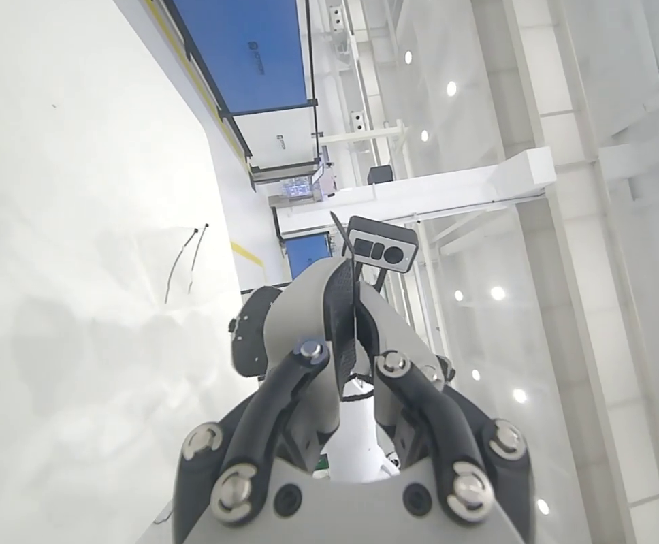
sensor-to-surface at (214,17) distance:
2.19 m.
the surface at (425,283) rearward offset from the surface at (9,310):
5.47 m.
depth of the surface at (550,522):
3.86 m.
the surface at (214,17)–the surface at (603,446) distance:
5.57 m.
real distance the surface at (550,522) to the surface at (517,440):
5.96 m.
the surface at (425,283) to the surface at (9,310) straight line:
5.84 m.
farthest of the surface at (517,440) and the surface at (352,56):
The surface at (352,56).
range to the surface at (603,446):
3.22 m.
